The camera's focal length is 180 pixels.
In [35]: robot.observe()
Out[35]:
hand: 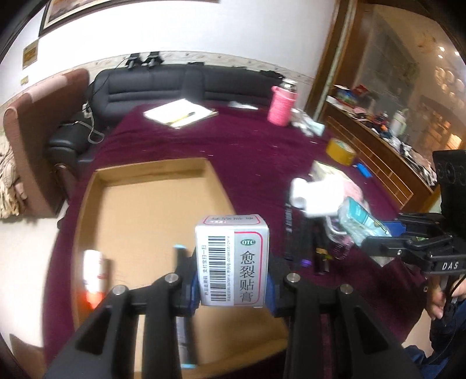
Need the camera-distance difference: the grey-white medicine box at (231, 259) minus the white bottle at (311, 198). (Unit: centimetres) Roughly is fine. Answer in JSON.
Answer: {"value_cm": -21}
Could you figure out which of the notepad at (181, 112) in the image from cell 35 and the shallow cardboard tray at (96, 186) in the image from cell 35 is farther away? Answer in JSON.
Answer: {"value": "notepad"}
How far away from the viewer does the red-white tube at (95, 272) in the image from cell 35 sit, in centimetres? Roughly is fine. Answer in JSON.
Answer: {"value_cm": 14}
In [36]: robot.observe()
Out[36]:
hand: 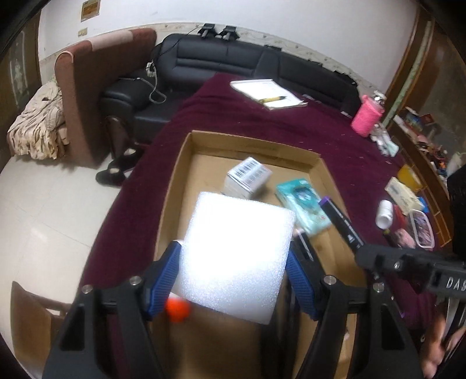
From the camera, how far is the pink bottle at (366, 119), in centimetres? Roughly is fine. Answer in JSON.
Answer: {"value_cm": 45}
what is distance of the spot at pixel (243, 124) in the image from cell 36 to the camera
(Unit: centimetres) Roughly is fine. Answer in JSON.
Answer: {"value_cm": 33}
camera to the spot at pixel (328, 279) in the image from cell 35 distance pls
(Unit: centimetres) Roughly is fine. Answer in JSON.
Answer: {"value_cm": 23}
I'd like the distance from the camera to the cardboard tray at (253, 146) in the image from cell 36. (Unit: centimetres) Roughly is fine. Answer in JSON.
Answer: {"value_cm": 24}
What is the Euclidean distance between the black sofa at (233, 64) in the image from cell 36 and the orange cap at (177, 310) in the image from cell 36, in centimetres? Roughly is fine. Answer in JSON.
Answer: {"value_cm": 146}
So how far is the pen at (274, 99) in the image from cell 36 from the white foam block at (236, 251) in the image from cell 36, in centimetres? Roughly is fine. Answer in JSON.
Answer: {"value_cm": 47}
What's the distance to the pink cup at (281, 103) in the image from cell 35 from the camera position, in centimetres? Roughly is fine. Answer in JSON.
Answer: {"value_cm": 57}
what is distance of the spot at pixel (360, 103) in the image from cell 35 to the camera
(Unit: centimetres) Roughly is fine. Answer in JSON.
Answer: {"value_cm": 109}
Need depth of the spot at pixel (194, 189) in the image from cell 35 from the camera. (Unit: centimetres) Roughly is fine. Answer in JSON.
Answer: {"value_cm": 31}
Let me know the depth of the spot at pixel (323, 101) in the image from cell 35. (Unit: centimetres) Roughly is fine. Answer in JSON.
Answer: {"value_cm": 140}
